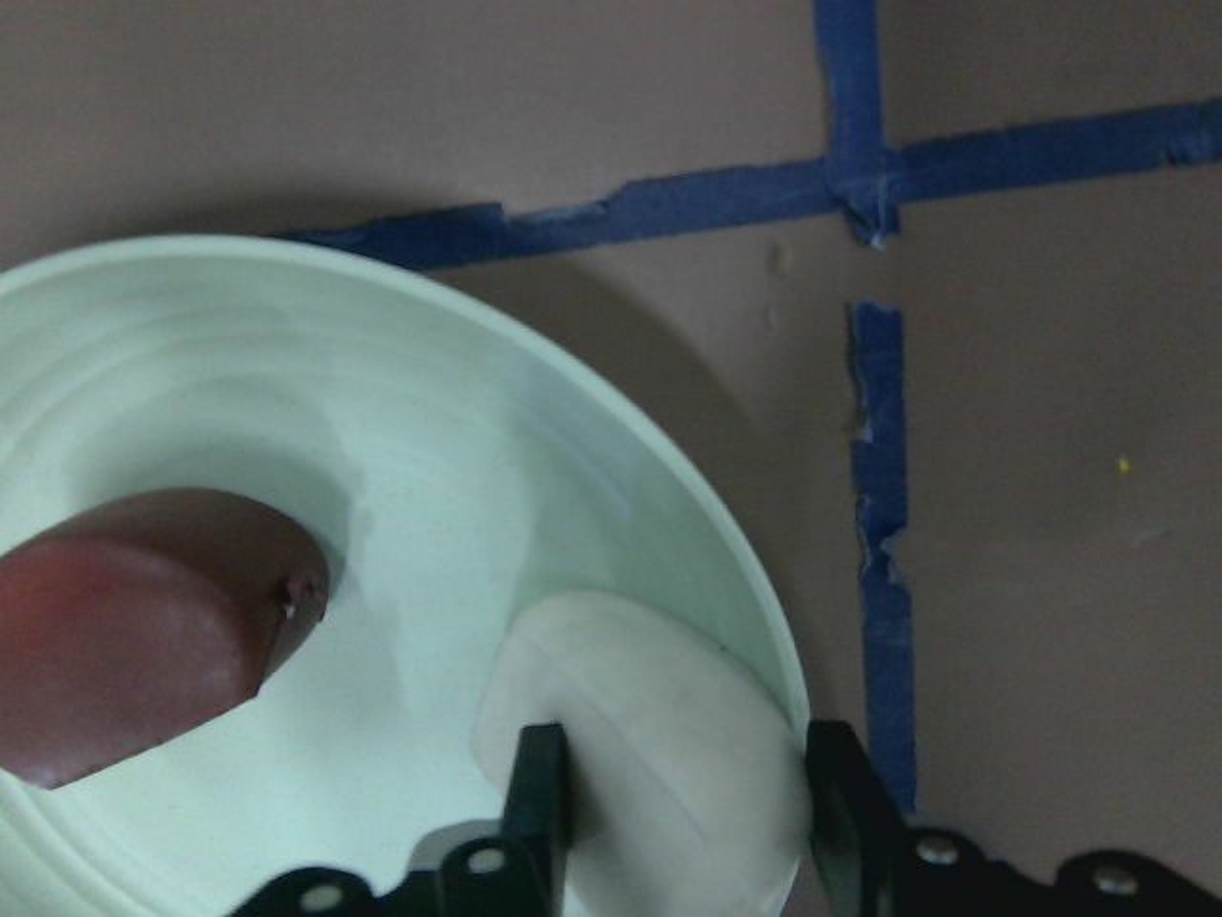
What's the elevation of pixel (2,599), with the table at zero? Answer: roughly 4.1 cm
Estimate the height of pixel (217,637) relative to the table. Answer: roughly 4.0 cm
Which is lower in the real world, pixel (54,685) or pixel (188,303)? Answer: pixel (188,303)
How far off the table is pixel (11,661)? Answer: roughly 4.4 cm
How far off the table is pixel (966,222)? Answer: roughly 0.0 cm
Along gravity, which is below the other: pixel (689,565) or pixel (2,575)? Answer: pixel (689,565)
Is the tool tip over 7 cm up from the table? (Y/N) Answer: N
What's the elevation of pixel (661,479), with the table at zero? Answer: roughly 1.7 cm
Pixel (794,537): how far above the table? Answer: roughly 0.0 cm
